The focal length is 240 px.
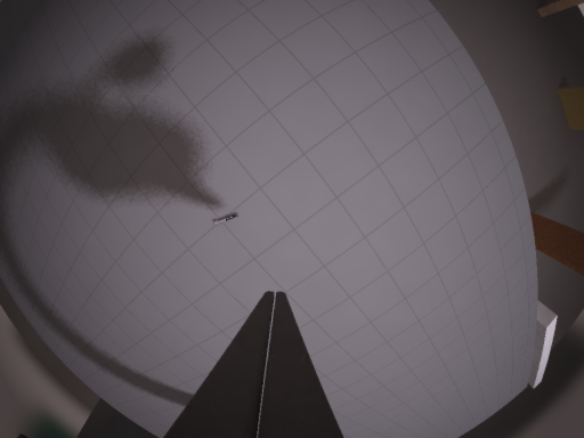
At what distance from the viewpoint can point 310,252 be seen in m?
0.212

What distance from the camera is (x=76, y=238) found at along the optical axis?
209mm

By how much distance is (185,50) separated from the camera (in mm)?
161

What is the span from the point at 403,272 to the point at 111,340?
0.400 metres

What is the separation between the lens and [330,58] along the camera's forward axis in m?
0.166

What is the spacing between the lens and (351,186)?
0.196 meters

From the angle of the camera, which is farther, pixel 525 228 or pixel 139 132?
pixel 525 228

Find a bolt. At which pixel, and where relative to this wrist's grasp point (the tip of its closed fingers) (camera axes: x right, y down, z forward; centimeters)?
(226,219), offset (-4.7, -4.0, 7.4)

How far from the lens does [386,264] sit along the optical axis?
216mm

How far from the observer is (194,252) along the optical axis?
8.34 inches

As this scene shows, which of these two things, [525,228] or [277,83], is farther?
[525,228]

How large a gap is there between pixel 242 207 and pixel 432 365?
34.2 centimetres

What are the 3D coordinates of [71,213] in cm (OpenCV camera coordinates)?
(-26.1, -0.6, 20.0)

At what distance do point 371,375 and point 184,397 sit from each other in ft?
0.947

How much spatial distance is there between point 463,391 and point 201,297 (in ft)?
1.682

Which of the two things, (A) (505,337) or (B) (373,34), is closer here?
(B) (373,34)

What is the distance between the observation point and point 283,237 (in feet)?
0.683

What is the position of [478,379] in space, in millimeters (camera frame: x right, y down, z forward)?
(364, 313, 294)
